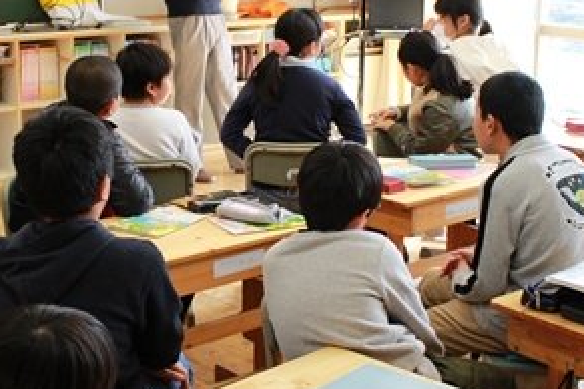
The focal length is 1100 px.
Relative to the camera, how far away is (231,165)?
6.48 m

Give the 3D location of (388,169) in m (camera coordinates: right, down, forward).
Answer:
(0.35, -0.09, 4.04)

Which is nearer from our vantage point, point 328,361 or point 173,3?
point 328,361

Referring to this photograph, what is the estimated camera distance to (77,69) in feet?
11.9

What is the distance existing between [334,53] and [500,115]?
5.03 m

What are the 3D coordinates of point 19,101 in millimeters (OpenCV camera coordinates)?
(-1669, -571, 6632)

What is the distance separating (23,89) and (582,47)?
13.3 ft

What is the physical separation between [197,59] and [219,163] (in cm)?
87

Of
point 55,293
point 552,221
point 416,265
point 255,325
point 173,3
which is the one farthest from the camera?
point 173,3

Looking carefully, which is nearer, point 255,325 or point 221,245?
point 221,245

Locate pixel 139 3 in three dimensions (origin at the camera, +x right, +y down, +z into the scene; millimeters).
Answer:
(-1056, -1327, 7521)

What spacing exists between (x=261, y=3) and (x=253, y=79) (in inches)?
142

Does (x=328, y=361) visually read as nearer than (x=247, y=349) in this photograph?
Yes

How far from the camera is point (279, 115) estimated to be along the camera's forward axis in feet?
14.5

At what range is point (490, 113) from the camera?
3098 mm

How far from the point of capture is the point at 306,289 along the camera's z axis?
2495mm

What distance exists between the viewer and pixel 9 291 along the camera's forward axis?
2.26 metres

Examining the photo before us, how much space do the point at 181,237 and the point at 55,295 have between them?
949mm

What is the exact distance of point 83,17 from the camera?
688 centimetres

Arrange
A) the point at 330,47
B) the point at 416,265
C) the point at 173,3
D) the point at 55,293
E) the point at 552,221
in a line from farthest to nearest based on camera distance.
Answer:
1. the point at 330,47
2. the point at 173,3
3. the point at 416,265
4. the point at 552,221
5. the point at 55,293

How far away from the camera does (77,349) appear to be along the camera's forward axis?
1.64 m

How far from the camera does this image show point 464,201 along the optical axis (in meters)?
3.91

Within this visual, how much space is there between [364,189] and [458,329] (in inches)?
32.1
